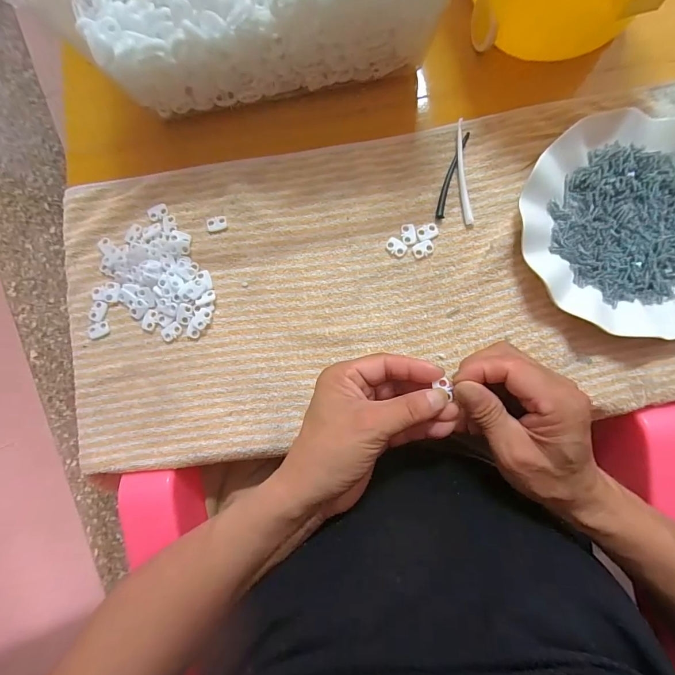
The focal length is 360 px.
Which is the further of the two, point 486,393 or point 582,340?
point 582,340

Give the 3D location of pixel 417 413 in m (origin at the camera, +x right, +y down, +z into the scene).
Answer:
(0.054, 0.051, 0.245)

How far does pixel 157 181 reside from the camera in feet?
1.091

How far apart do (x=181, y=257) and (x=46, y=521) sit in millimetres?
1534

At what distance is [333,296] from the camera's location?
322 millimetres

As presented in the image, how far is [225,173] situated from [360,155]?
0.125m

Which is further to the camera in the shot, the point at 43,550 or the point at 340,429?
the point at 43,550

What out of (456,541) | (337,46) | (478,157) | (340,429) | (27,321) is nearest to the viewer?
(340,429)

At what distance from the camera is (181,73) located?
0.284 m

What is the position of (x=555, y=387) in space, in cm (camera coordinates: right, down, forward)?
(13.6, 3.1, 22.7)

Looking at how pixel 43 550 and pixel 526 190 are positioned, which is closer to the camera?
pixel 526 190

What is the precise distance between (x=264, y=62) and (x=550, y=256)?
280 mm

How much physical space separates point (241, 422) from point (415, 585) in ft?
0.589

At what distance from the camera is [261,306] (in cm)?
32.3

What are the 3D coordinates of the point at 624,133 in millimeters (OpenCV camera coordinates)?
(242, -172, 306)

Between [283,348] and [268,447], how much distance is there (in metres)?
0.086

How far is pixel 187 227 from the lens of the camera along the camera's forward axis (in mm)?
332

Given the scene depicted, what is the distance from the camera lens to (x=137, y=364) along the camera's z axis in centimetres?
32.2

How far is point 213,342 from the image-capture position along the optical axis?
32.1 centimetres

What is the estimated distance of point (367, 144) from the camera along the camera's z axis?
13.04 inches

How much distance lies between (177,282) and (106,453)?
0.524 ft

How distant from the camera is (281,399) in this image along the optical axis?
12.39 inches

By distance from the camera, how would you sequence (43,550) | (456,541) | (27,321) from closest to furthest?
1. (456,541)
2. (27,321)
3. (43,550)
